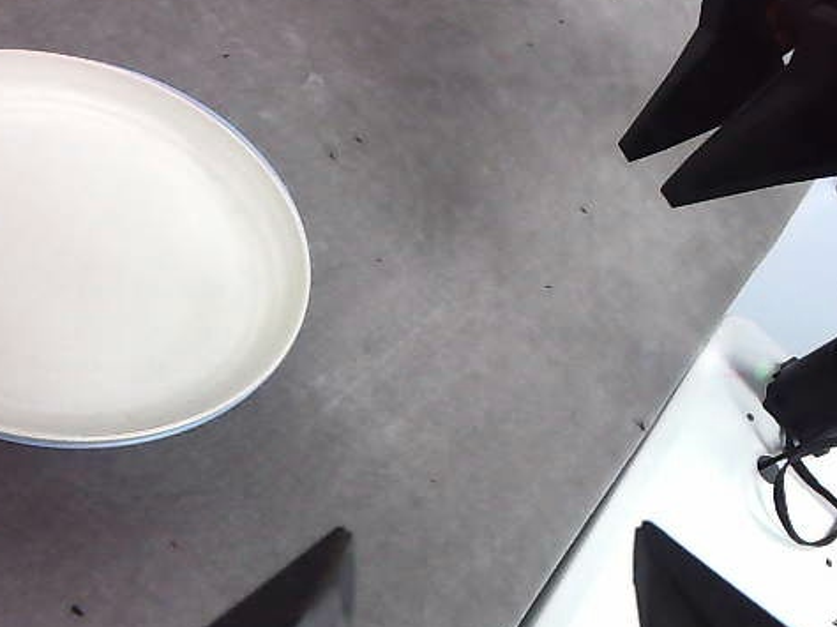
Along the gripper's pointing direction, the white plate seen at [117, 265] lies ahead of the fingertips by 25 cm.
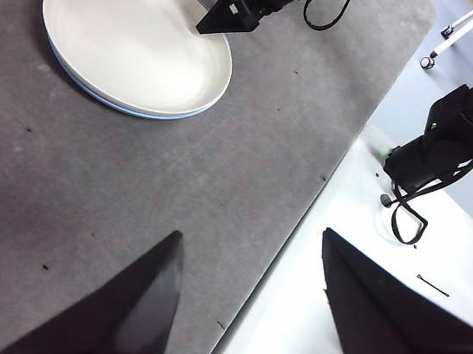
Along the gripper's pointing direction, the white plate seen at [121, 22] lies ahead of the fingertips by 36 cm.
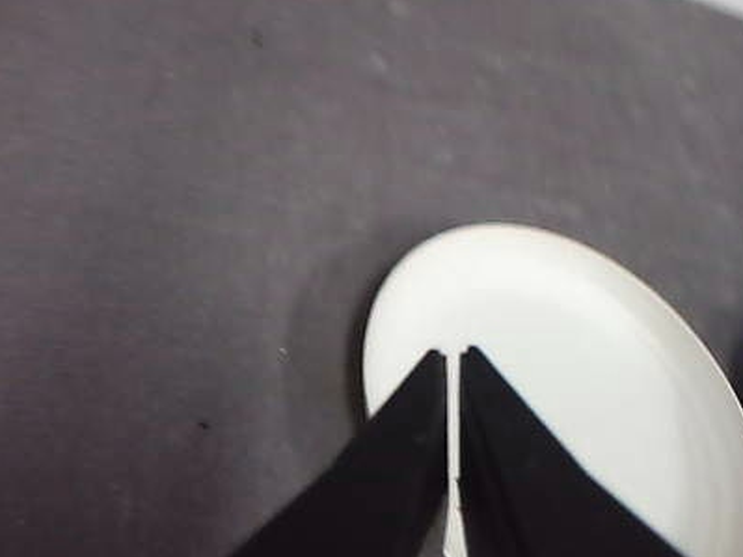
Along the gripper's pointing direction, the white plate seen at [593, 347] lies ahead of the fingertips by 27 cm.
